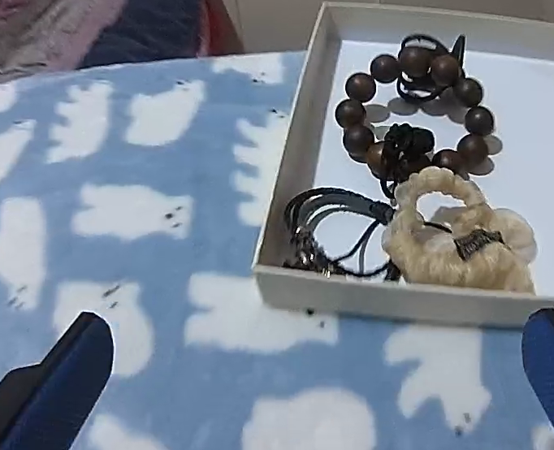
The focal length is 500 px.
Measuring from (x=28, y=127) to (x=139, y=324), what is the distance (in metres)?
0.209

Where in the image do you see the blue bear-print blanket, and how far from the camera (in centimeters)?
(169, 309), 25.5 centimeters

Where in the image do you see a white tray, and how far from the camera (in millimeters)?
[291,179], 282 millimeters

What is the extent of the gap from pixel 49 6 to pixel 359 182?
1.021 meters

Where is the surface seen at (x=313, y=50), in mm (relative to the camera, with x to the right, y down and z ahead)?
(25, -121, 335)

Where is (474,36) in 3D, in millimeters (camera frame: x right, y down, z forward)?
(155, -147, 354)

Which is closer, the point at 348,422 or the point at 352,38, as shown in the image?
the point at 348,422

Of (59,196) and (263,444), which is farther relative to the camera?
(59,196)

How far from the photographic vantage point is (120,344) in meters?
0.244

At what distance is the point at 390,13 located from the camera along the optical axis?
0.356m

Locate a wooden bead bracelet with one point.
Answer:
(417, 110)

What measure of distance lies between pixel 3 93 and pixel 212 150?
232 millimetres

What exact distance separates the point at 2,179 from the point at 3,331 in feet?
0.410

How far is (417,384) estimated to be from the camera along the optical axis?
22.1 centimetres

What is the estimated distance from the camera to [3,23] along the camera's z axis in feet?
3.247

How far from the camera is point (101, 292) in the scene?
0.866ft

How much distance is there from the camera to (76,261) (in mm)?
277

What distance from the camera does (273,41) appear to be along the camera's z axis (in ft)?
3.709

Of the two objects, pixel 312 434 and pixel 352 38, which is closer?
pixel 312 434

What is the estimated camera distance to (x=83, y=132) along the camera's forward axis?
1.133 feet
